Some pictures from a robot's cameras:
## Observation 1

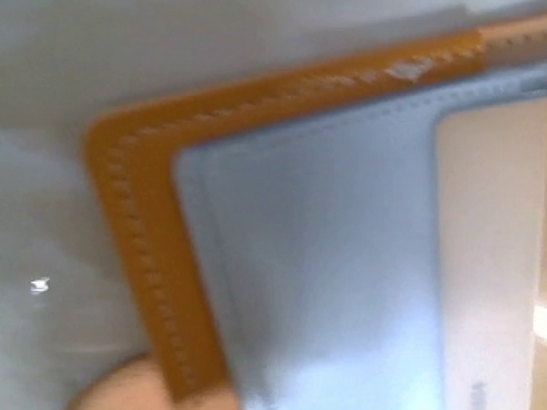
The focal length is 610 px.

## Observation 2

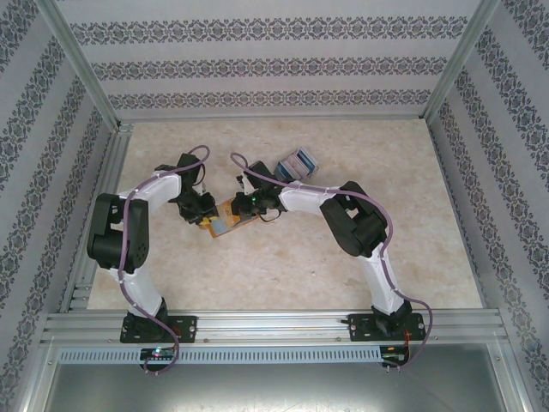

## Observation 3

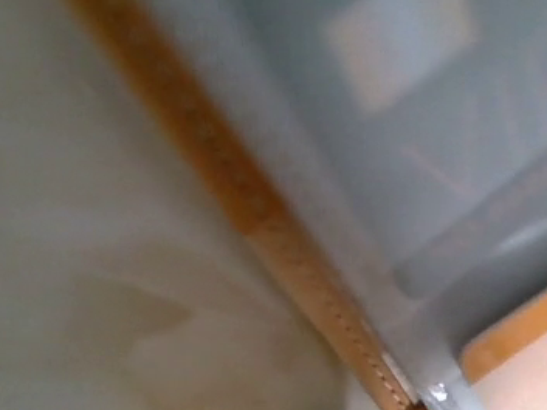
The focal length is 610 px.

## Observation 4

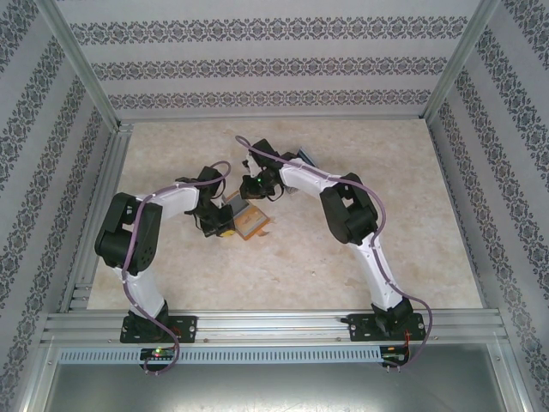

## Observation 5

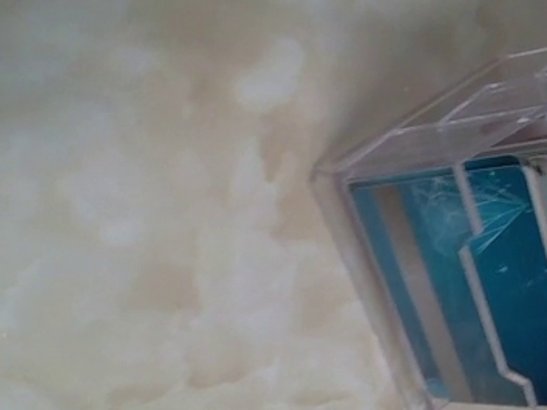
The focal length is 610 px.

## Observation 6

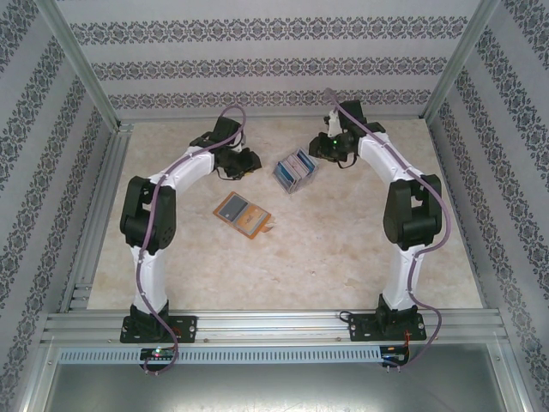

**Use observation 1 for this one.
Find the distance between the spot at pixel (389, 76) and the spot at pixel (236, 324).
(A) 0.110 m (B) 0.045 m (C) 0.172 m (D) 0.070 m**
B

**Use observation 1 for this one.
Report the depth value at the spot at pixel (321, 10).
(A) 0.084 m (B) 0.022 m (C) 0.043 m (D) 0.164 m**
A

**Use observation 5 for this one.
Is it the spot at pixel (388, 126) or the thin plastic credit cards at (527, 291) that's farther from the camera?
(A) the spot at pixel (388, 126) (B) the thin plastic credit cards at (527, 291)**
A

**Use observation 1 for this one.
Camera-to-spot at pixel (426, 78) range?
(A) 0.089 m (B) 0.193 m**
A

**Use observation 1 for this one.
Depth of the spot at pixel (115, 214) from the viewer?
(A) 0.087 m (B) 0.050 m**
A

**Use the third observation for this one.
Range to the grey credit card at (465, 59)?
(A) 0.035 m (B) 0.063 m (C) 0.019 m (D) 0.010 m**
B

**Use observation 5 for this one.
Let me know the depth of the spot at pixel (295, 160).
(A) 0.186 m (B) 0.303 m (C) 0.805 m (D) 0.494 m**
A

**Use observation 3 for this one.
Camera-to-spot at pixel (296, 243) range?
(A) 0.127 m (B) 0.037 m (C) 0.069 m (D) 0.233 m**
C

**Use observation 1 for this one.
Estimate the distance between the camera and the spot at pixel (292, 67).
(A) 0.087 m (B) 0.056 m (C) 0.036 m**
A

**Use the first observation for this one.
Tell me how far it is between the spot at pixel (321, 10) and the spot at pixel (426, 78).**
0.018 m

